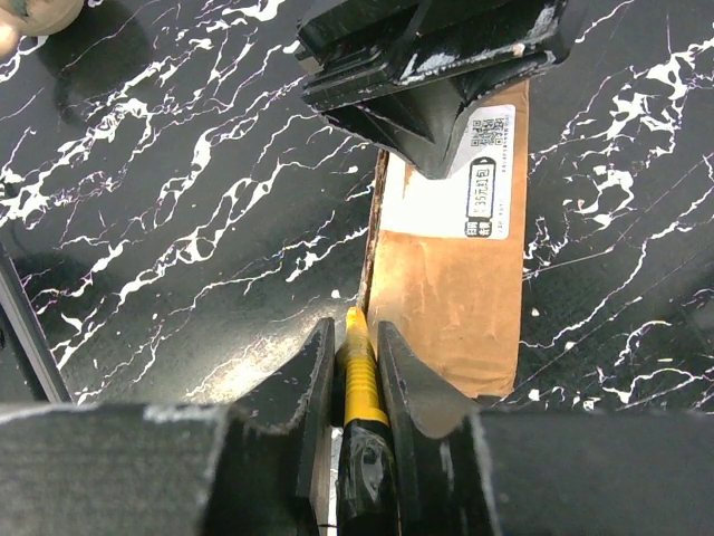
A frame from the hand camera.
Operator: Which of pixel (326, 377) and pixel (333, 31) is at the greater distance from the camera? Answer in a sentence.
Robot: The more distant is pixel (333, 31).
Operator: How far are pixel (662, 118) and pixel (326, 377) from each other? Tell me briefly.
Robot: Close to 303 mm.
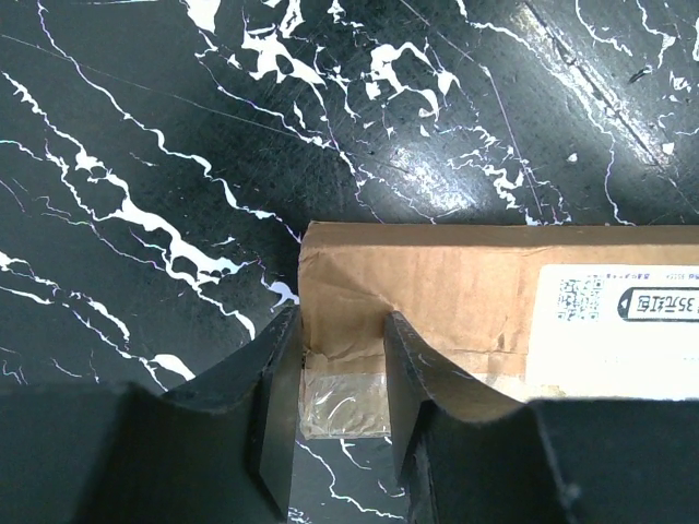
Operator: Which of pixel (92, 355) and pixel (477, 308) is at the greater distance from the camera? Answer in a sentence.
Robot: The more distant is pixel (92, 355).
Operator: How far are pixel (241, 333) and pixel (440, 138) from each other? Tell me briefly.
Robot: Close to 139 mm.
